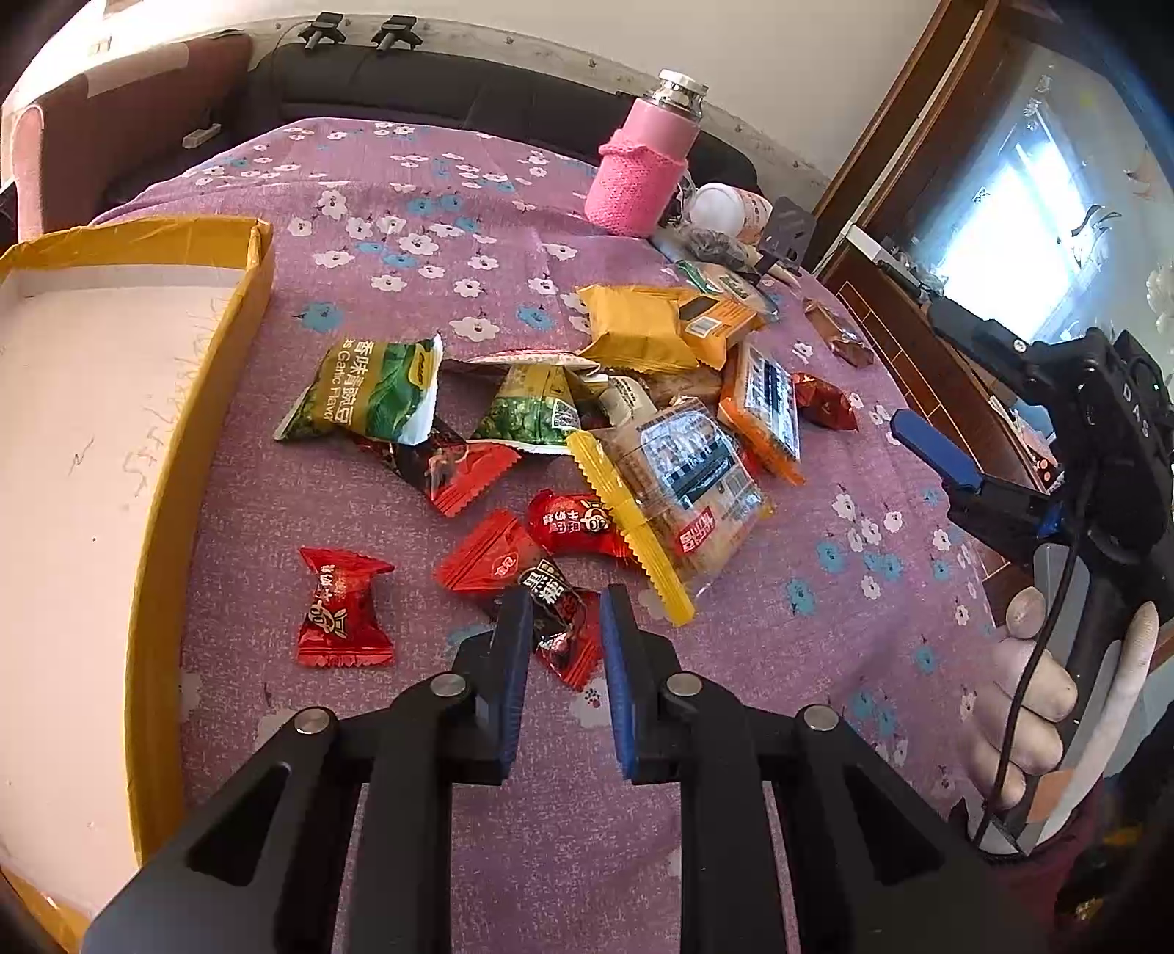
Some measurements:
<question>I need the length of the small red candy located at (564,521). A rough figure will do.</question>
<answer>Approximately 3 cm</answer>
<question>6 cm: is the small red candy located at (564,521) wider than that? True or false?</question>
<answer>False</answer>
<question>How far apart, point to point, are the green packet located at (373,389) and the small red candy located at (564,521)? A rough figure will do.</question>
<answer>Approximately 9 cm</answer>
